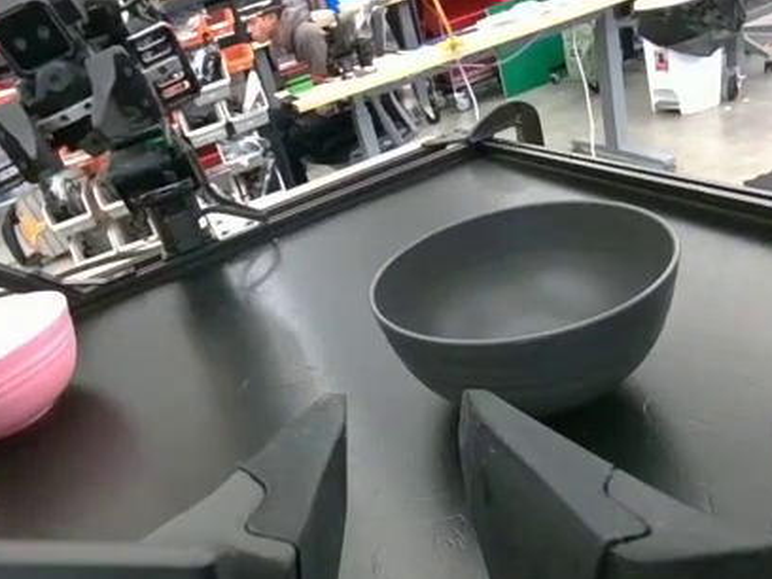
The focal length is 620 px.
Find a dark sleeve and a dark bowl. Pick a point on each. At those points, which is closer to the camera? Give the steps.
Dark sleeve: at (309, 35), depth ≈ 245.8 cm
Dark bowl: at (523, 299), depth ≈ 36.6 cm
Comparison: 36.6 < 245.8
Closer to the camera: dark bowl
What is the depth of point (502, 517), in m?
0.085
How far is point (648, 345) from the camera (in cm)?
27.5
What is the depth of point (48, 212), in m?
2.460
